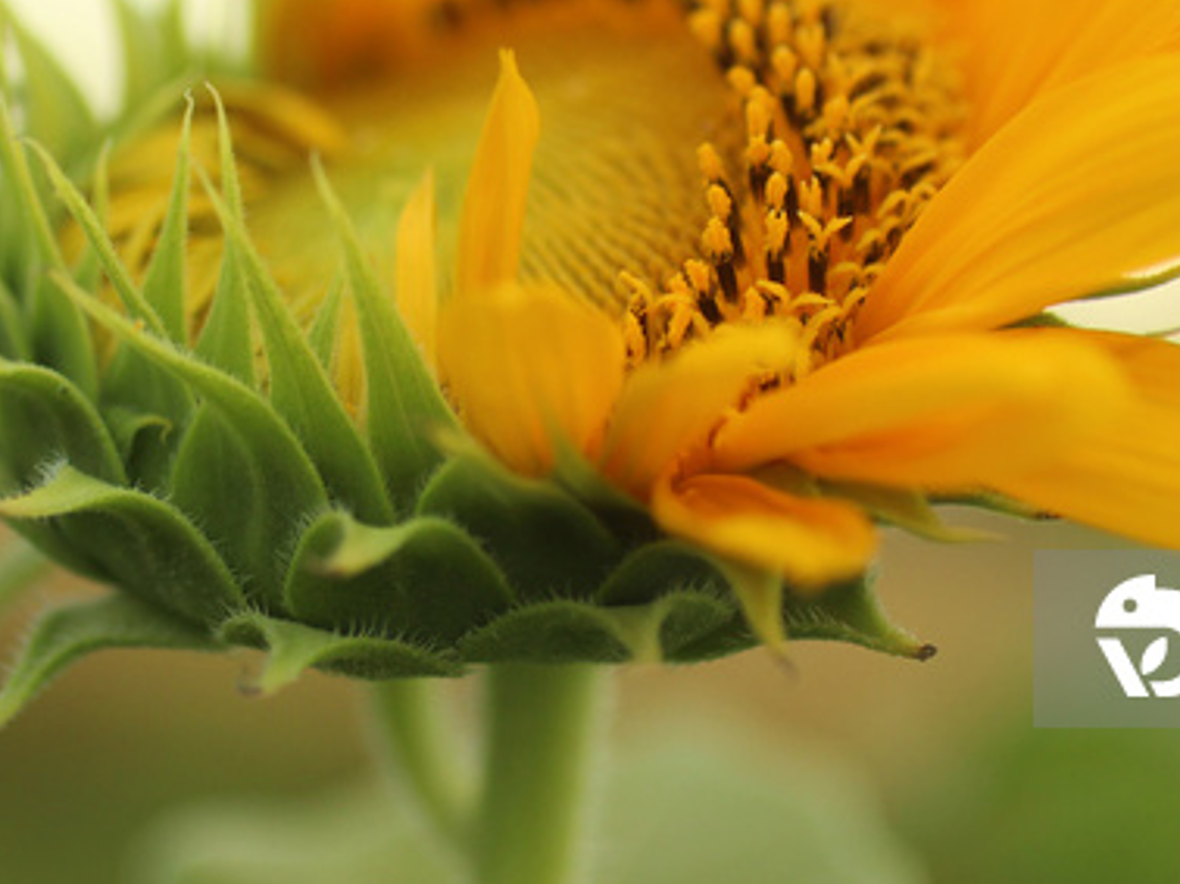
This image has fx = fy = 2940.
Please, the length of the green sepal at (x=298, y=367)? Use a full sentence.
Physically, the green sepal at (x=298, y=367) is about 34 mm in length.
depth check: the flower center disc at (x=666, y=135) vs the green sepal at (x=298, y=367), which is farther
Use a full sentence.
Out of the flower center disc at (x=666, y=135) and the green sepal at (x=298, y=367), the one further from the camera is the flower center disc.
